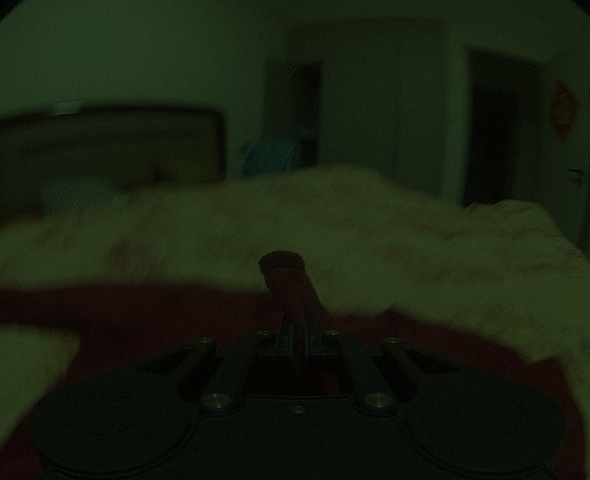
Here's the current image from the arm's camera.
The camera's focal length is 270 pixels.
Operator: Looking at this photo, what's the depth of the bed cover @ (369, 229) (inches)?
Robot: Approximately 28.2 inches.
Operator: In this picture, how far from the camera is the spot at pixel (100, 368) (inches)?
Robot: Its depth is about 7.3 inches.
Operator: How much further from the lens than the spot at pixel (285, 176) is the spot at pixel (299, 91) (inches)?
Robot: About 62.8 inches.
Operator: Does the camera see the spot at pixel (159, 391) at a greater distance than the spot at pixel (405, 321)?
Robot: No.
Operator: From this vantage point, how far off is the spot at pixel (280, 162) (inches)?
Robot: The spot at pixel (280, 162) sits about 99.0 inches away.
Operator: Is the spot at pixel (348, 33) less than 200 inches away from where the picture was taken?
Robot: Yes.
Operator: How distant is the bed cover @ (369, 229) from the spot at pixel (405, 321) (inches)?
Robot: About 17.0 inches, straight-line.
